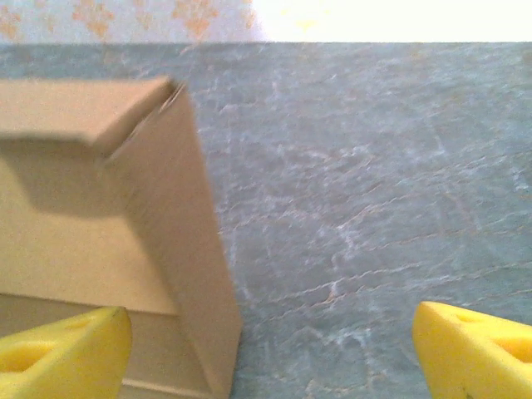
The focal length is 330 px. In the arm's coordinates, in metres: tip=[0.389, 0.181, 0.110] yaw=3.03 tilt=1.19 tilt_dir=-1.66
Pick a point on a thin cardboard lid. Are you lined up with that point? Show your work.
Thin cardboard lid: at (93, 112)
Spot straight below the gripper: (284, 391)
Offset right in the image: about -0.041 m
Offset up in the image: about 0.034 m
Image right, in the arm's axes = (cos(yaw), sin(yaw)) = (cos(3.03), sin(3.03)) = (-0.994, 0.111)
Image up, in the arm's axes = (-sin(yaw), cos(yaw)) = (-0.111, -0.994)
Move = offset right * image right + offset up * image up = -0.041 * (-0.994, 0.111) + 0.034 * (-0.111, -0.994) = (0.037, -0.038) m
Target = tip + move = (0.389, 0.181) + (0.037, -0.038) = (0.426, 0.143) m
Distance to move = sqrt(0.037^2 + (-0.038)^2) = 0.053 m
Lined up (within 0.02 m)? 0.053 >= 0.02, so no
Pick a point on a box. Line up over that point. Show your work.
Box: at (141, 236)
Spot straight below the gripper: (284, 391)
Offset right in the image: about -0.030 m
Offset up in the image: about 0.011 m
Image right, in the arm's axes = (cos(yaw), sin(yaw)) = (cos(3.03), sin(3.03)) = (-0.994, 0.111)
Image up, in the arm's axes = (-sin(yaw), cos(yaw)) = (-0.111, -0.994)
Move = offset right * image right + offset up * image up = -0.030 * (-0.994, 0.111) + 0.011 * (-0.111, -0.994) = (0.029, -0.014) m
Target = tip + move = (0.389, 0.181) + (0.029, -0.014) = (0.418, 0.167) m
Distance to move = sqrt(0.029^2 + (-0.014)^2) = 0.032 m
Lined up already (within 0.02 m)? 0.032 >= 0.02, so no
